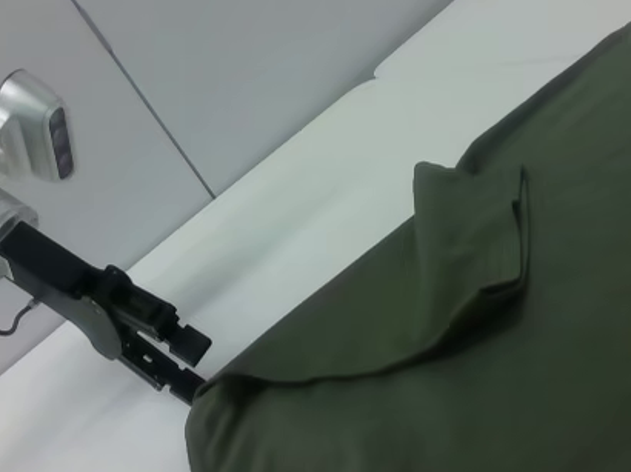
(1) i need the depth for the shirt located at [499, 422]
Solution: About 41.8 centimeters.
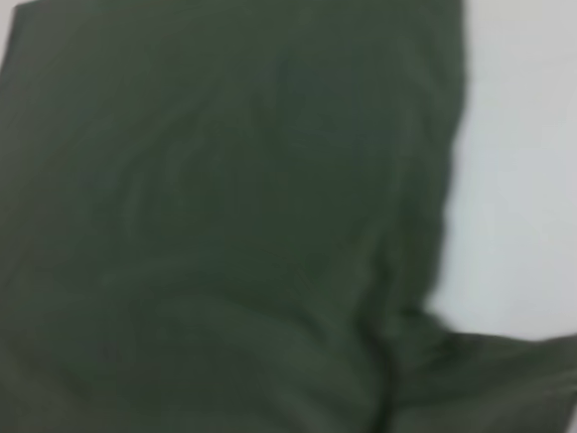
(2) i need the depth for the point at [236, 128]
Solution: About 46.4 centimeters.
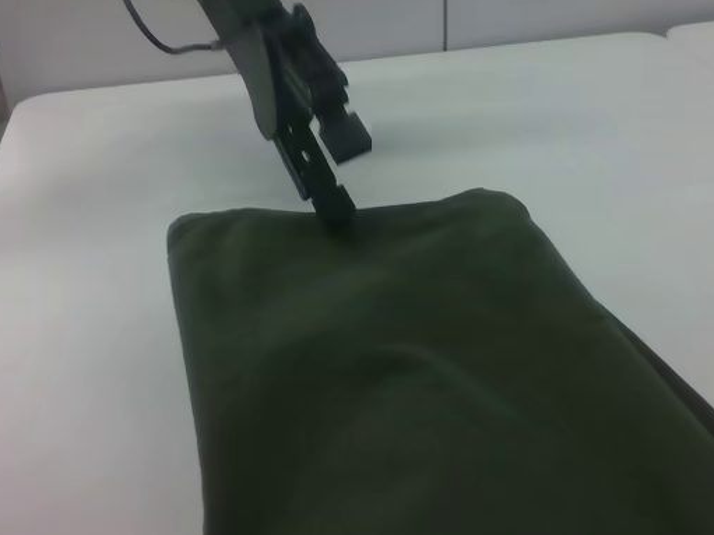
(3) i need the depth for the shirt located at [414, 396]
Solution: About 38.6 centimeters.
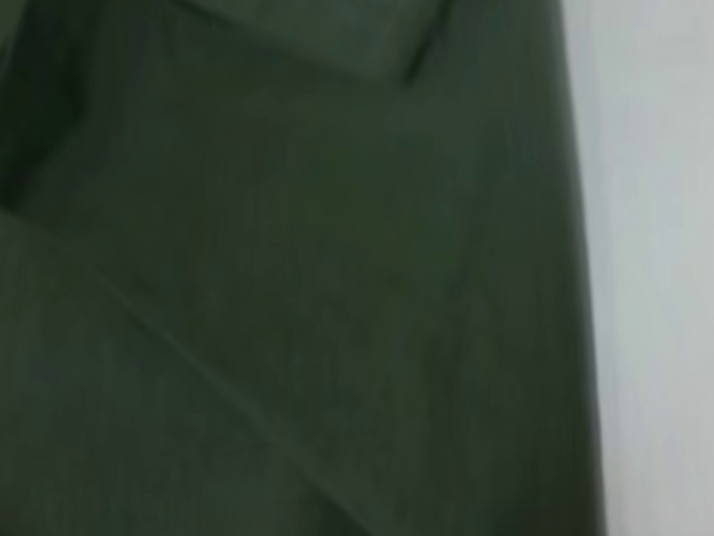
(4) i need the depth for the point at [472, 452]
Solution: About 23.7 centimeters.
